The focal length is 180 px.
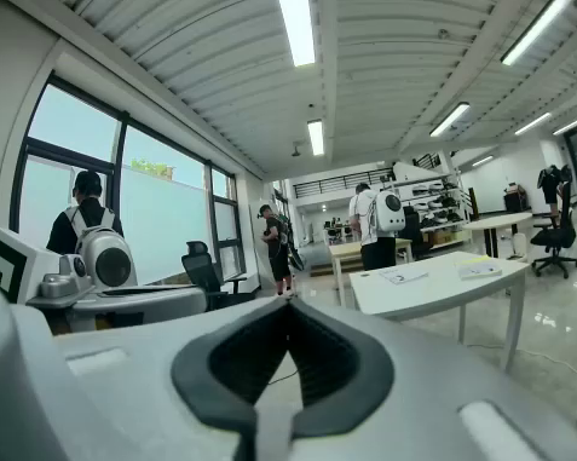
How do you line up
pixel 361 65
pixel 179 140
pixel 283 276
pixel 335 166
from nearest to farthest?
pixel 361 65
pixel 179 140
pixel 283 276
pixel 335 166

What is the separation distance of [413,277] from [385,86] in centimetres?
250.4

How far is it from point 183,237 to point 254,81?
2167 millimetres

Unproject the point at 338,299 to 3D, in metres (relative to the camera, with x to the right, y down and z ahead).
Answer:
(0.713, 1.010, 2.551)

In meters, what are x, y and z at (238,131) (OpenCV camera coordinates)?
(-0.801, -1.569, 2.586)

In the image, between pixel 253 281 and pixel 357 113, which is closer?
pixel 357 113

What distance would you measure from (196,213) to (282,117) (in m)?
1.96

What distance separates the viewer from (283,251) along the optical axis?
2.77m

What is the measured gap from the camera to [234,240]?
137.05 inches

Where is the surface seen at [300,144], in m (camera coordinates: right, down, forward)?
(0.244, -1.723, 3.397)

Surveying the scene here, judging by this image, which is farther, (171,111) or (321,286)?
(321,286)

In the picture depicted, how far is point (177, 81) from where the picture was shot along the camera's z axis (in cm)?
136.9

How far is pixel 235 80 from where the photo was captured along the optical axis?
5.108ft

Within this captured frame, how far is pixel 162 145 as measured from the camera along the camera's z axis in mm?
1959

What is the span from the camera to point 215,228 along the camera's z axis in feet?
9.46

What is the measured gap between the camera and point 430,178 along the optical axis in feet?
11.75

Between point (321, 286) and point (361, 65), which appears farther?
point (321, 286)

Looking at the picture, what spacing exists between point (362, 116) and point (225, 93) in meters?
2.19

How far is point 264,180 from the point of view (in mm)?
4634

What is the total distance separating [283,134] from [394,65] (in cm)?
202.7

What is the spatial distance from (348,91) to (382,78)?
1.573 feet

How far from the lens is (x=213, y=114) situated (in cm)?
205.4

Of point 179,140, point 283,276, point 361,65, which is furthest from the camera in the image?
point 283,276
